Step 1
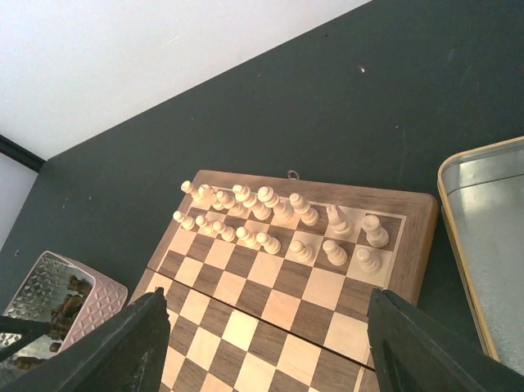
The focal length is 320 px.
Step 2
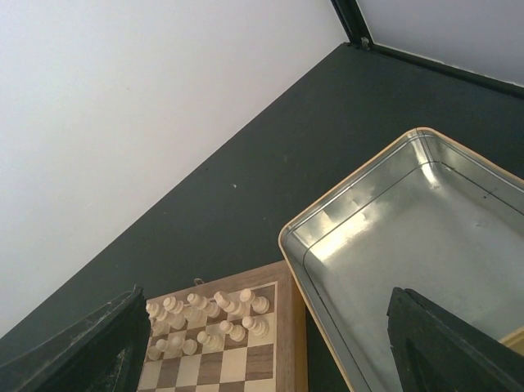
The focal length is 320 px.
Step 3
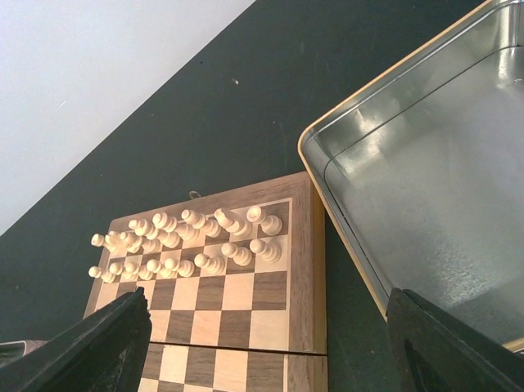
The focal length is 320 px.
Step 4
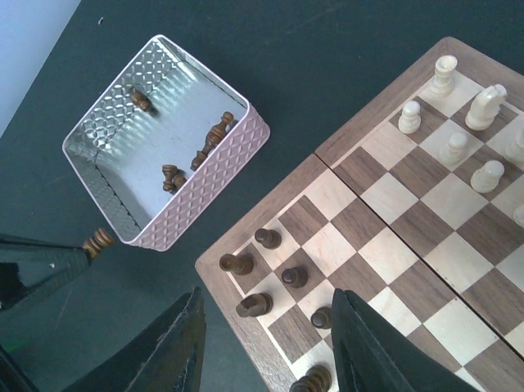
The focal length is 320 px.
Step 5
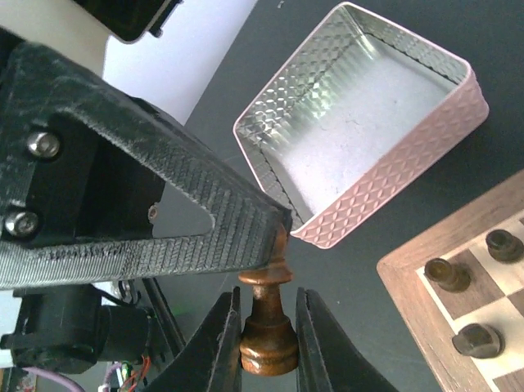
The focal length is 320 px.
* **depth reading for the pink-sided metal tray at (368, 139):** 11.4 inches.
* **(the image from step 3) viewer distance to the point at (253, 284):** 10.2 inches.
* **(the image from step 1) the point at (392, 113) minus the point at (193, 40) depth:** -8.3 inches.
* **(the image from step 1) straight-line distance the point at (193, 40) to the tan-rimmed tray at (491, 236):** 21.0 inches.
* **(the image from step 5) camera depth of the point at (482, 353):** 5.9 inches.
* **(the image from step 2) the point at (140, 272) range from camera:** 21.8 inches.
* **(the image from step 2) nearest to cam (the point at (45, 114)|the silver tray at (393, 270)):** The silver tray at (393, 270).
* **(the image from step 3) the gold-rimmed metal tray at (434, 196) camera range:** 9.2 inches.
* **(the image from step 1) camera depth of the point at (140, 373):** 3.1 inches.
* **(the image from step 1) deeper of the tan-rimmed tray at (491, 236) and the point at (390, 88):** The point at (390, 88).
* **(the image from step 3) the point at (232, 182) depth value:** 14.1 inches.
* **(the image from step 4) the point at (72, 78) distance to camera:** 18.8 inches.
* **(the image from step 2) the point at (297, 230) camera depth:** 13.2 inches.
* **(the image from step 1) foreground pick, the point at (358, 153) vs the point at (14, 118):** The point at (358, 153).
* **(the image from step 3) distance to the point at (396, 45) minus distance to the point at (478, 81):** 2.4 inches.
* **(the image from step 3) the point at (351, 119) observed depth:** 10.2 inches.
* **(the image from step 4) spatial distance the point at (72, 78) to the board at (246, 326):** 17.8 inches.
